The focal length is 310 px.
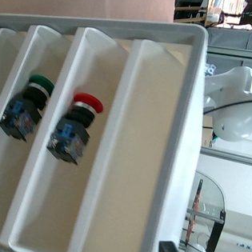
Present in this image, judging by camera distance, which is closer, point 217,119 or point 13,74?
point 13,74

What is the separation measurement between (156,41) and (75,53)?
0.089m

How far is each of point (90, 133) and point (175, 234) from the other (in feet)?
0.547

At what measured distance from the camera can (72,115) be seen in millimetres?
340

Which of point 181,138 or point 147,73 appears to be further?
point 147,73

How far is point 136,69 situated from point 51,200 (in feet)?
0.543

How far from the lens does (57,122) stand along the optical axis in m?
0.333

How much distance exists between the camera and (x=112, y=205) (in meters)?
0.290

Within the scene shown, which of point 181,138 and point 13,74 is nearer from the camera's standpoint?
point 181,138

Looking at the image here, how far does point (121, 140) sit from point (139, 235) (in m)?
0.093

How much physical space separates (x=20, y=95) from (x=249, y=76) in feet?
2.306

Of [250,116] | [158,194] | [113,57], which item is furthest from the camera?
[250,116]

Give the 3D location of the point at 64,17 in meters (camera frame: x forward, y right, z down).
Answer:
(0.366, -0.074, -0.129)

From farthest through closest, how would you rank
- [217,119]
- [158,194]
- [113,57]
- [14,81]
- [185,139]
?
1. [217,119]
2. [113,57]
3. [14,81]
4. [185,139]
5. [158,194]

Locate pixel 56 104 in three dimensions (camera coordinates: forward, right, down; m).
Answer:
(0.328, -0.075, -0.023)

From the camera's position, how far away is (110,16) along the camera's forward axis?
80.6 cm

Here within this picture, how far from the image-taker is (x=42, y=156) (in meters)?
0.318

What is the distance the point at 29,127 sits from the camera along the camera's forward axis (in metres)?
0.346

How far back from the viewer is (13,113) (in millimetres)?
336

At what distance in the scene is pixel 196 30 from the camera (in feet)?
1.061

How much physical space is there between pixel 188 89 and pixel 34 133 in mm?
180

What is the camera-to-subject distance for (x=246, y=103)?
33.46 inches

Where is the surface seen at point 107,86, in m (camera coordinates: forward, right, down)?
(0.404, -0.025, -0.052)
